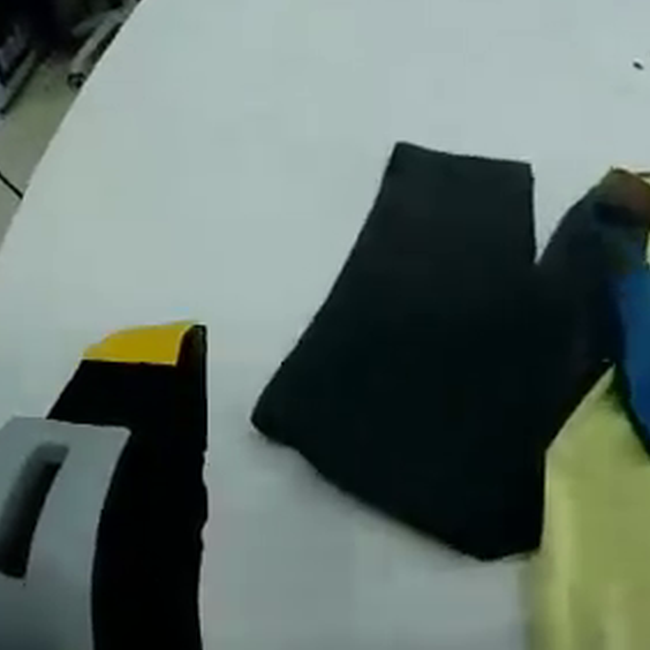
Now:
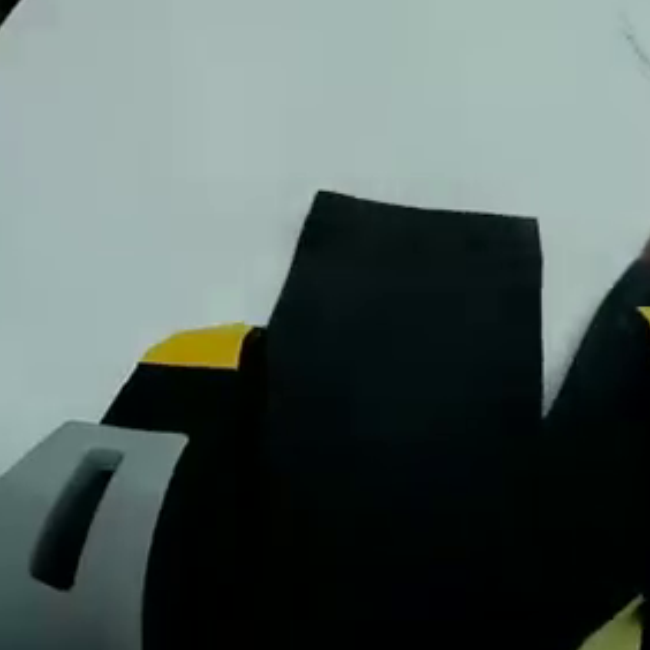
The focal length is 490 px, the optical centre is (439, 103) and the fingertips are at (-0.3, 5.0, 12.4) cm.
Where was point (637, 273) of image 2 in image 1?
[592, 194]
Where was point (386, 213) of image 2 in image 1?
[436, 158]
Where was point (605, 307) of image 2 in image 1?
[574, 209]
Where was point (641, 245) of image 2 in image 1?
[598, 178]
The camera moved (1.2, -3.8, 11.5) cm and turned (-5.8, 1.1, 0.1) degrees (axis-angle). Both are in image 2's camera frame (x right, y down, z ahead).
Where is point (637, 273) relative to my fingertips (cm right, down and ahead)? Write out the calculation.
Same point in image 1: (592, 194)
Lens distortion: too large to triangulate
Depth by eye ≈ 16.1 cm
Right of the camera ≈ 7.2 cm
Down from the camera ≈ 6.2 cm
Offset = (right, down, depth) - fingertips = (7.2, 6.2, 16.1) - (-0.3, 5.0, 12.4) = (7.5, 1.2, 3.7) cm
Is that point where the fingertips would close? no
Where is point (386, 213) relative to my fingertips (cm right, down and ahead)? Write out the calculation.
Same point in image 1: (436, 158)
Lens distortion: small
Without the rotation = (436, 158) rotated by (5.8, -1.1, -0.1) degrees = (427, 108)
Shift in y = 108 - 213 = -105 px
Pixels from centre = 108 - 103 = 5 px
Depth = (focal length · move down - pixels from centre · move ahead) / shift = (490 · (-3.8) - 5 · 11.5) / (-105) = (-1862 - 57.5) / (-105) = -1919.5 / (-105) = 18.3 cm
Right of the camera ≈ -2.1 cm
Down from the camera ≈ 4.2 cm
Offset = (right, down, depth) - fingertips = (-2.1, 4.2, 18.3) - (-0.3, 5.0, 12.4) = (-1.8, -0.8, 5.9) cm
Is that point where the fingertips would close? no
